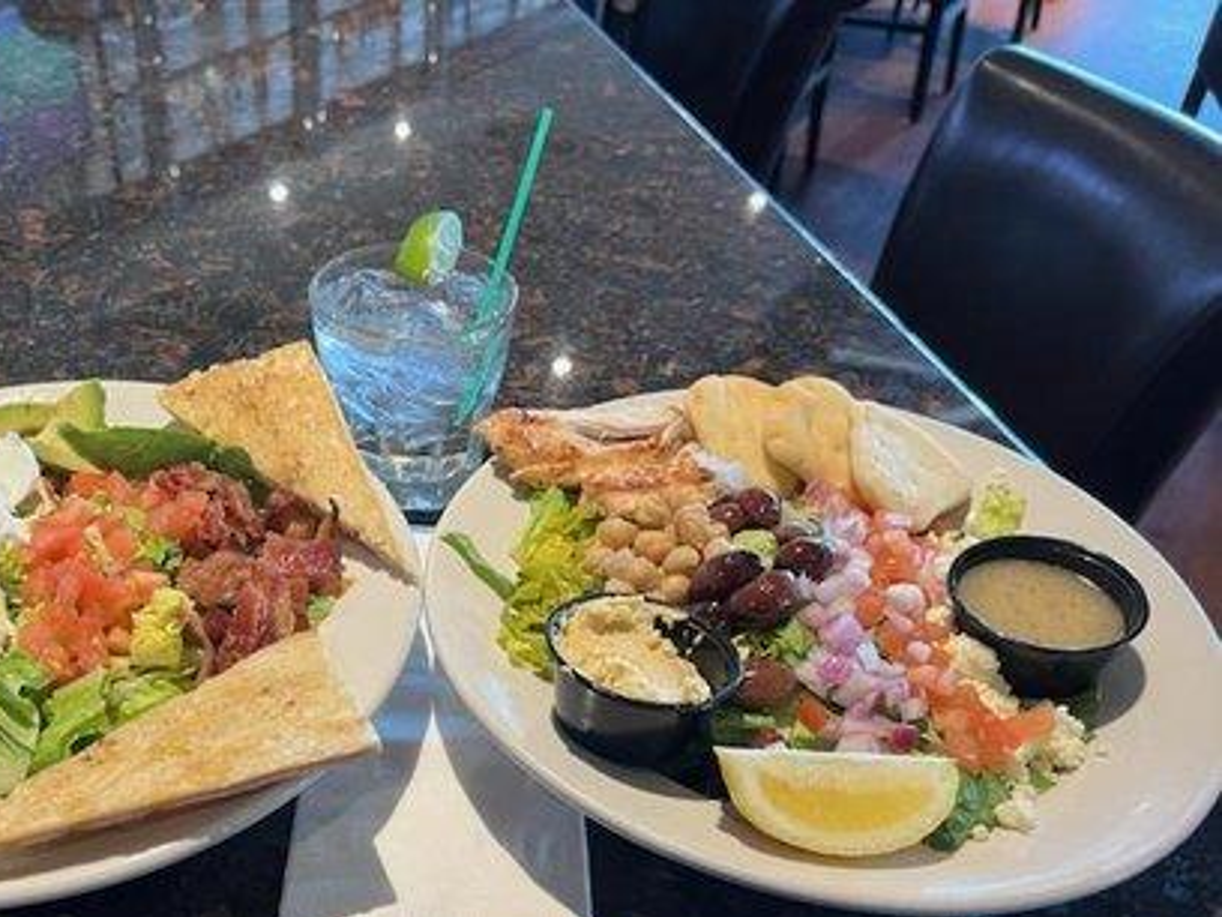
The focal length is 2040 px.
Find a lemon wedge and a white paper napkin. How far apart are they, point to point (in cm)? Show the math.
Lemon wedge: pixel (840, 798), depth ≈ 61.5 cm
White paper napkin: pixel (438, 843), depth ≈ 65.6 cm
Difference in the image plane ≈ 12.2 cm
Depth difference = 65.6 - 61.5 = 4.1 cm
Total distance = sqrt(difference in the image plane^2 + depth difference^2) = sqrt(12.2^2 + 4.1^2) = 12.9 cm
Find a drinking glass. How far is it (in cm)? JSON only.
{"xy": [411, 367], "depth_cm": 81.4}
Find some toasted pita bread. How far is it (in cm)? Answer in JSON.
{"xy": [154, 765], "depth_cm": 61.2}
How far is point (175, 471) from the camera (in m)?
0.754
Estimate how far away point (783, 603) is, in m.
0.702
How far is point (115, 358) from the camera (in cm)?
90.5
